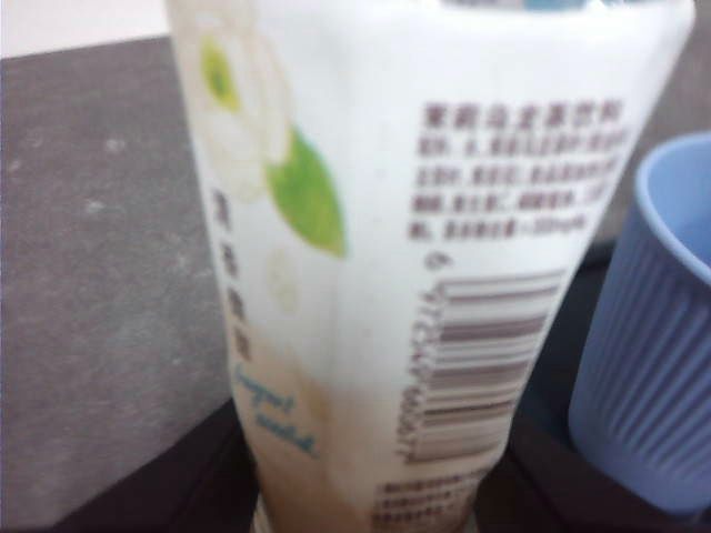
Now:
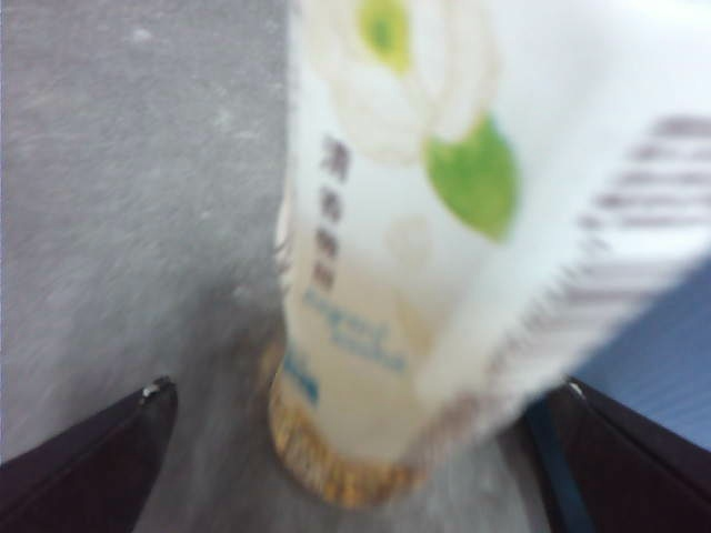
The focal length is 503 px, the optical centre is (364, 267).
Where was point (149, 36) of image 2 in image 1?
[102, 207]
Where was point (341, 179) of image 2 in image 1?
moved
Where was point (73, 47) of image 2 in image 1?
[31, 234]
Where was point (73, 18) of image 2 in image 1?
[28, 208]
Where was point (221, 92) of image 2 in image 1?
[176, 241]
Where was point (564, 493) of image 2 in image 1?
out of view
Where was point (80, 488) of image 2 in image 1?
on the gripper
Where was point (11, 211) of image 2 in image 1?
out of view
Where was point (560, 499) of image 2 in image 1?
out of view
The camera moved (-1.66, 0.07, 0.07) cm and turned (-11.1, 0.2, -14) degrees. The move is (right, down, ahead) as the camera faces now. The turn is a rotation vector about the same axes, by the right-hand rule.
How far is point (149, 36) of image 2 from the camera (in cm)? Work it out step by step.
Same point in image 1: (102, 207)
Lens distortion: small
Without the rotation = (102, 207) rotated by (11.1, -0.2, 14) degrees = (121, 38)
Disparity in x = 121 - 149 = -28 px
Pixels from centre = 121 - 364 = -243 px
Depth = (focal length * move right - pixels from centre * move ahead) / disparity = (503 * (-1.66) - (-243) * 0.07) / (-28) = (-834.98 - (-17.01)) / (-28) = -817.97 / (-28) = 29.2 cm
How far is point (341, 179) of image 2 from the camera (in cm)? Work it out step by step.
Same point in image 1: it moved, so can't triangulate
Depth ≈ 6.6 cm
